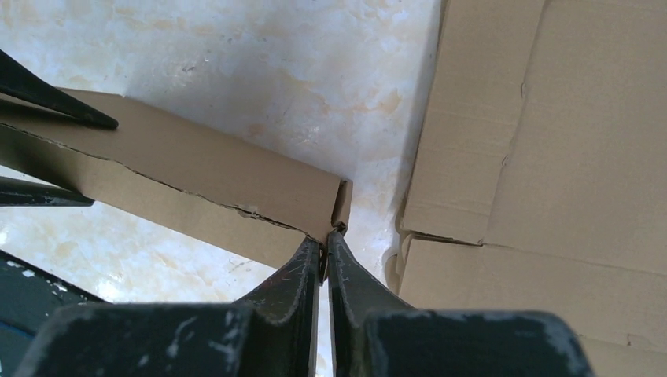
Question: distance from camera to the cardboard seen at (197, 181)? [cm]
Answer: 16.2 cm.

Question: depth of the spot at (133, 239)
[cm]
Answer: 30.6 cm.

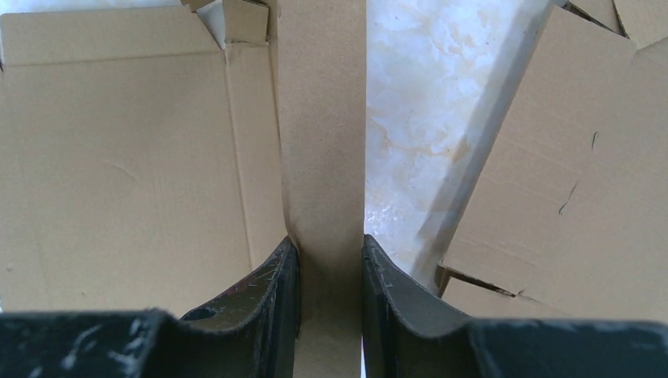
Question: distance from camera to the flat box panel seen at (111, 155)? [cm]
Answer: 23.3 cm.

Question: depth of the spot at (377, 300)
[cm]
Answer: 8.2 cm.

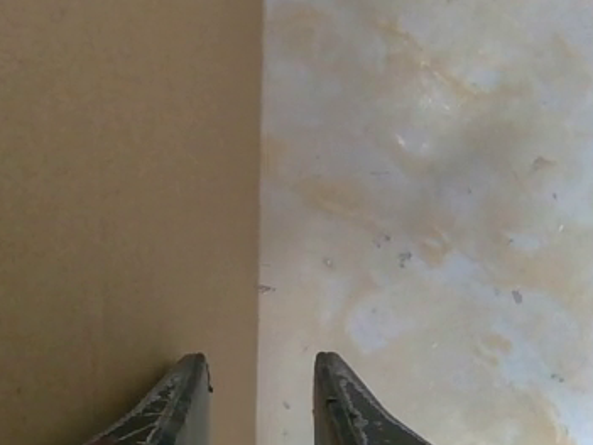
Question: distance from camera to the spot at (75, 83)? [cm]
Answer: 10.8 cm.

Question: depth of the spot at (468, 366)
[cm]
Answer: 18.2 cm.

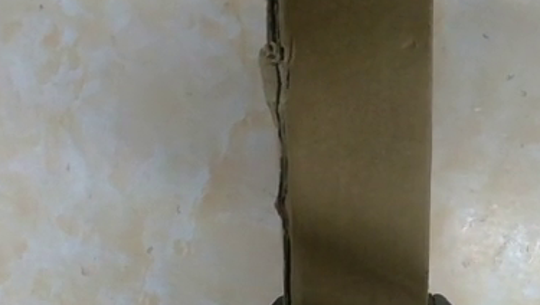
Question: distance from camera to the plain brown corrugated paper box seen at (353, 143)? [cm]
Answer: 12.0 cm.

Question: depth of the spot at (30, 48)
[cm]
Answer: 28.4 cm.

